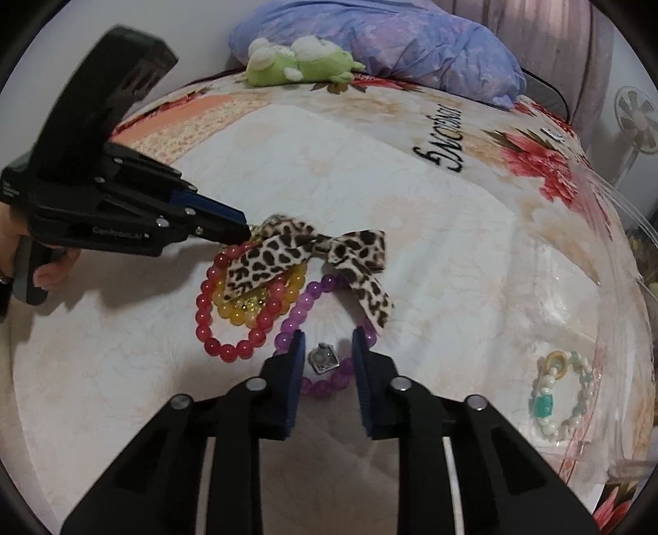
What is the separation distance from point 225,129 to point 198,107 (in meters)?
0.144

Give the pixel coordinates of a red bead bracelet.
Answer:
(230, 321)

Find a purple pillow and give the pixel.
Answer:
[411,45]

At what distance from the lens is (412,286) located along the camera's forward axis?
15.1 centimetres

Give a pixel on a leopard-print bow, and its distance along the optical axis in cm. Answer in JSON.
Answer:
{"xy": [288, 251], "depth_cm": 14.7}

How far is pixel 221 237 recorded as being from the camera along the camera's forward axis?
0.490 feet

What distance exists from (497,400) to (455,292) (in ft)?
0.244

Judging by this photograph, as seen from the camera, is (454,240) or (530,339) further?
(454,240)

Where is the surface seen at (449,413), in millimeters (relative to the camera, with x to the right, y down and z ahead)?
(39, 45, 67)

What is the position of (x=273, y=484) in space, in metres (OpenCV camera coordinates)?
(-0.027, 0.100, 0.087)

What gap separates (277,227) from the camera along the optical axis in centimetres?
16.1

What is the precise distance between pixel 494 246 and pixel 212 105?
0.438 metres

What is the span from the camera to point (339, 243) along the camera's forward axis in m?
0.155

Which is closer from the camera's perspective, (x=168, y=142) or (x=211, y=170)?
(x=211, y=170)

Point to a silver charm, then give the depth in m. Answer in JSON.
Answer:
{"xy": [325, 358], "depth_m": 0.127}

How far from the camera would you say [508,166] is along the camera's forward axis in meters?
0.236

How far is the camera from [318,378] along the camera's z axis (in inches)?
4.80

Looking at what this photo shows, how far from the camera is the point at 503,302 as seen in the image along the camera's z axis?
142mm

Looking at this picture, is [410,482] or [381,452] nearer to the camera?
[410,482]

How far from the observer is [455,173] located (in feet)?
0.697

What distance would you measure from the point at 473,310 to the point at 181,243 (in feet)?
0.698

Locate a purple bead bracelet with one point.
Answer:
(304, 309)

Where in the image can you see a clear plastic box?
[617, 329]
